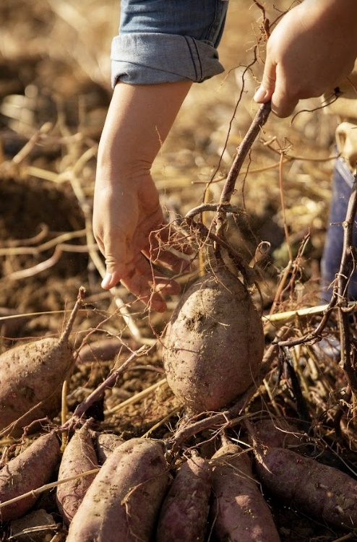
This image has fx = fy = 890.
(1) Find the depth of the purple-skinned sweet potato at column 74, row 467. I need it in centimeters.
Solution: around 79.6 centimeters
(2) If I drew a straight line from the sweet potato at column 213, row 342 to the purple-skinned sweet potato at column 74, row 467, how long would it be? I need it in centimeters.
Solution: around 16.9 centimeters
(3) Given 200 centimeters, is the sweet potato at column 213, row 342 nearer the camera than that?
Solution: yep
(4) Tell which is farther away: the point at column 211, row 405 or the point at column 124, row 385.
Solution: the point at column 124, row 385
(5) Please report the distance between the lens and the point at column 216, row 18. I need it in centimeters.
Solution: around 87.6 centimeters
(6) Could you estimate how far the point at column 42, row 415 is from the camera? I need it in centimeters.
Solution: around 90.0 centimeters
